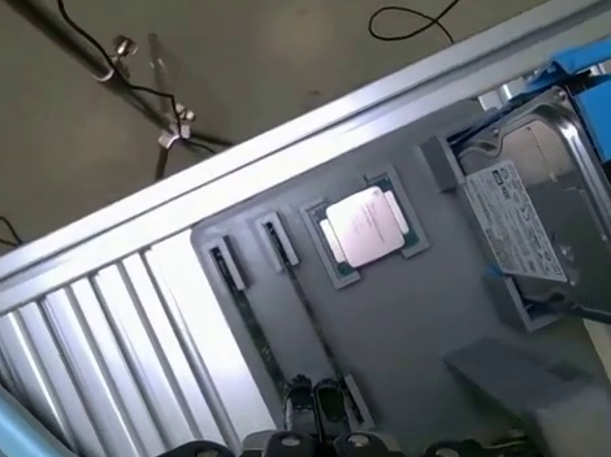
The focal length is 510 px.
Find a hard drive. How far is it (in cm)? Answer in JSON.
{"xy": [555, 229], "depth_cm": 21.6}
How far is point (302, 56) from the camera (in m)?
1.219
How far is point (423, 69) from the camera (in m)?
0.339
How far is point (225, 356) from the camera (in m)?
0.344
